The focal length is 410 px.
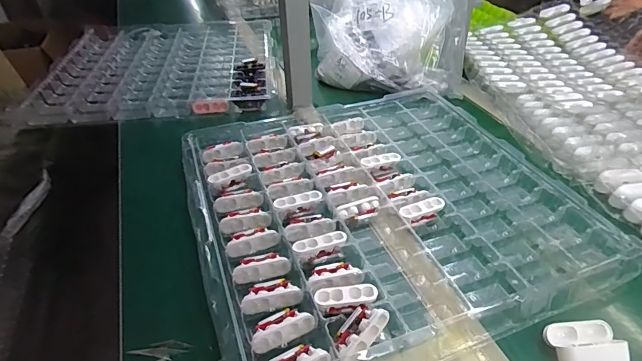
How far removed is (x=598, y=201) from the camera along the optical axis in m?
0.556

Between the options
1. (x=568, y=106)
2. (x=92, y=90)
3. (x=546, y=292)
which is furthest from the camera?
(x=92, y=90)

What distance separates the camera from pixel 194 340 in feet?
1.326

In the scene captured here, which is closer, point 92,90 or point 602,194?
point 602,194

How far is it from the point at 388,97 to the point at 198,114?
0.356m

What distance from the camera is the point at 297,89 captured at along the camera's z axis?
2.552 ft

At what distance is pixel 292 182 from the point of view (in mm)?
580

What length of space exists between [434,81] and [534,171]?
0.322 metres

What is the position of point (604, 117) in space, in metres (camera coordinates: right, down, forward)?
(0.474, -0.104, 0.675)

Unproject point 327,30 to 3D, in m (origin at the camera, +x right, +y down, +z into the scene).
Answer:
(0.015, -0.314, 0.889)

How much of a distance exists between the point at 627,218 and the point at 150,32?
3.678ft

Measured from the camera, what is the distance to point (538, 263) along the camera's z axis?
1.502 feet

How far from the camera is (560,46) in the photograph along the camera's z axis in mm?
904

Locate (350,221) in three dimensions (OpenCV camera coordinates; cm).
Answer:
(3.8, 5.3, 52.5)

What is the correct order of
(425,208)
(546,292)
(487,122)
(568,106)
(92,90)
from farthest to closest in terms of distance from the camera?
(92,90), (487,122), (568,106), (425,208), (546,292)

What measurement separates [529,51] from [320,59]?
457 mm

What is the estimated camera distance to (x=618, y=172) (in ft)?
1.832

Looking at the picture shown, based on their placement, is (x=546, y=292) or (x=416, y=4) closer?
(x=546, y=292)

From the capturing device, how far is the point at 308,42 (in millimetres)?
739

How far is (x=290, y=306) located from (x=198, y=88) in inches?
22.76

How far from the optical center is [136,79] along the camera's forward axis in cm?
91.1

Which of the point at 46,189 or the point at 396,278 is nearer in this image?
the point at 396,278

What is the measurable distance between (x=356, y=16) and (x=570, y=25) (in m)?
0.510
